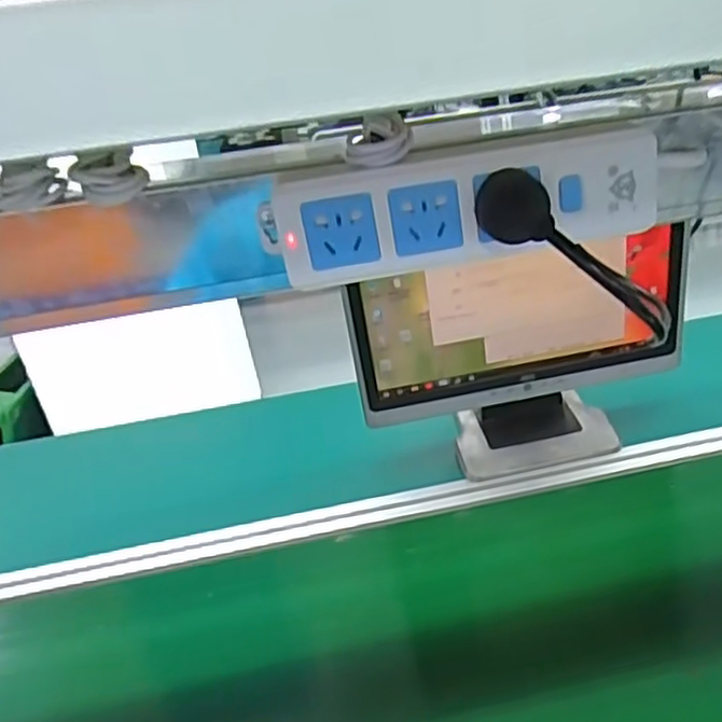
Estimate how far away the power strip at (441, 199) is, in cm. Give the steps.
Endpoints: (278, 240), (657, 176)
Physical span ≈ 19.4 cm
Span in pixels = √((657 - 278)² + (240 - 176)²) = 384 px
Focal length ≈ 730 px
Distance = focal length · physical span / span in pixels = 730 · 19.4 / 384 = 36.9 cm
